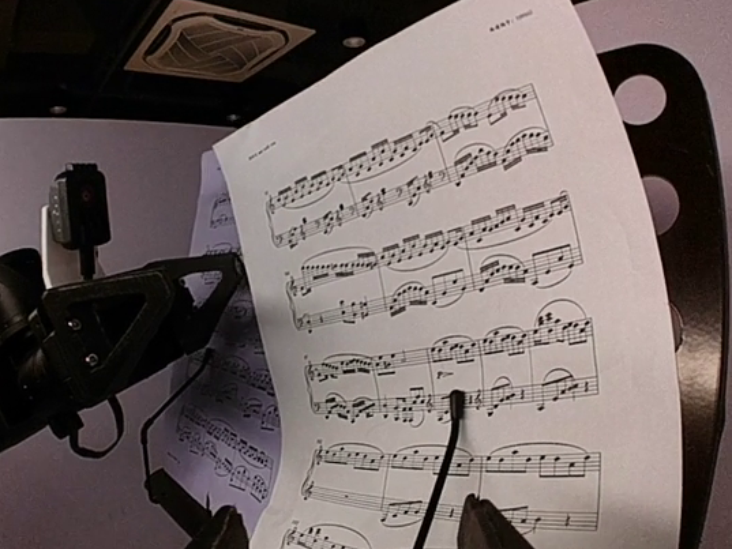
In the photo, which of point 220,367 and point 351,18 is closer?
point 220,367

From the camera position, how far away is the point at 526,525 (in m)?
0.139

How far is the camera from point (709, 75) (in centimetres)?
41.9

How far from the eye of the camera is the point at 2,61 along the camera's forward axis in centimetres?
213.8

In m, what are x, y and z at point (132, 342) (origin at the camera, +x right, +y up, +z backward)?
(-0.116, -0.034, -0.210)

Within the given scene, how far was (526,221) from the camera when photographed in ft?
0.564

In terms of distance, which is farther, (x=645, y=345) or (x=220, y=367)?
(x=220, y=367)

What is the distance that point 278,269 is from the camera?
0.273 metres

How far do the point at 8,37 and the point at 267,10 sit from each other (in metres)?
1.613

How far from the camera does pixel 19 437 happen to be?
0.273 m

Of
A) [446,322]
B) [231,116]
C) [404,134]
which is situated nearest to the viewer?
[446,322]

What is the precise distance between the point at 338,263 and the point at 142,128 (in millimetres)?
737

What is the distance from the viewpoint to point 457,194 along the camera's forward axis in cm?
19.6

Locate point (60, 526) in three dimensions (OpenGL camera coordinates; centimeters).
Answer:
(-54.9, -45.4, -62.5)

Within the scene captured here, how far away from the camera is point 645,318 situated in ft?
0.432

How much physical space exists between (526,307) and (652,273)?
0.162 feet

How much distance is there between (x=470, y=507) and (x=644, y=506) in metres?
0.073

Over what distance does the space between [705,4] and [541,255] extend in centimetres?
53.4

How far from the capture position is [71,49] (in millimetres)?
2470

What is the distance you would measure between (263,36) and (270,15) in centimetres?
16.4

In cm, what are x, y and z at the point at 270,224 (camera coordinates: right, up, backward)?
(-5.8, 3.1, -27.9)

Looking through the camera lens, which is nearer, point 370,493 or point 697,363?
point 697,363

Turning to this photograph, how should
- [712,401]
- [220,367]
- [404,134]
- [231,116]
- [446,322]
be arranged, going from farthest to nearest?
[231,116], [220,367], [404,134], [446,322], [712,401]
